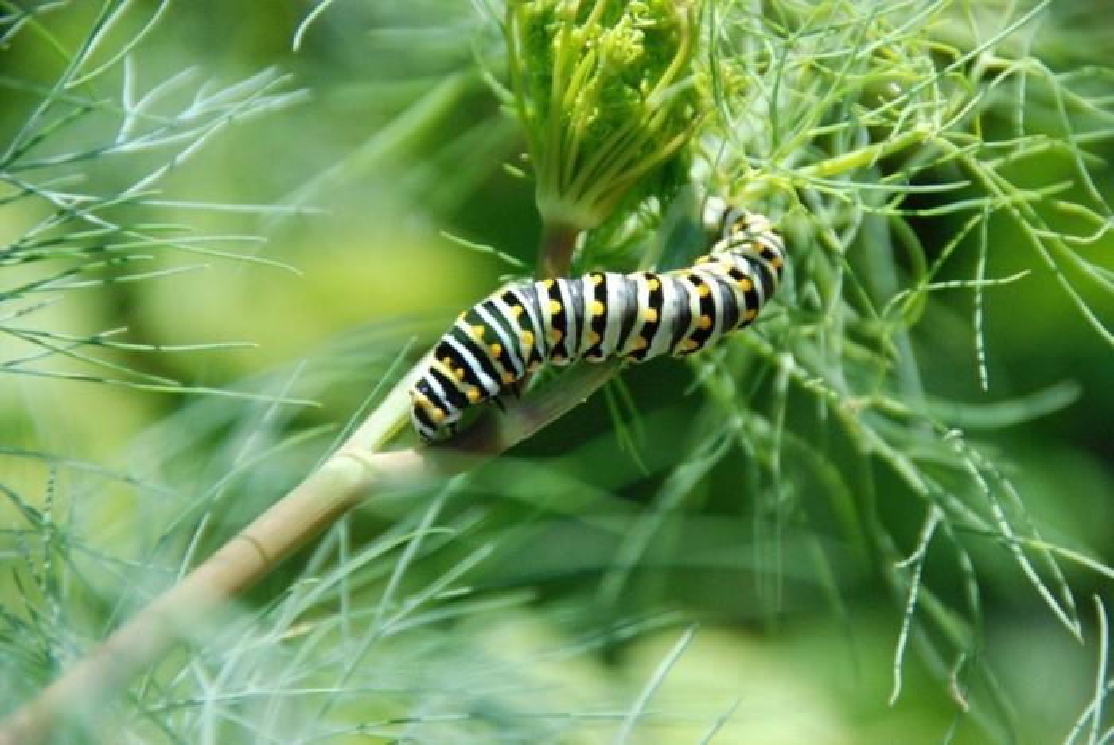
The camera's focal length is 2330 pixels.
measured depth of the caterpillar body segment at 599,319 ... 210 mm
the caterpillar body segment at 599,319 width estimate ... 8 mm
